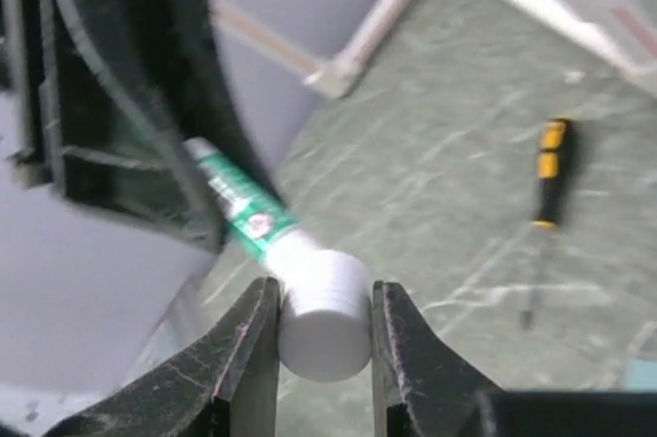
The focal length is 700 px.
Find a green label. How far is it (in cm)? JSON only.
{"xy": [259, 219], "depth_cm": 23.9}
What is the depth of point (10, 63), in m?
0.302
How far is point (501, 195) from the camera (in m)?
0.563
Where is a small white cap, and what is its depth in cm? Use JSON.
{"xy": [325, 314], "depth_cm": 13.8}
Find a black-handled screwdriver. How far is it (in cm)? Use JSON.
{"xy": [561, 142], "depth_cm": 50.9}
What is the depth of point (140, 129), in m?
0.255
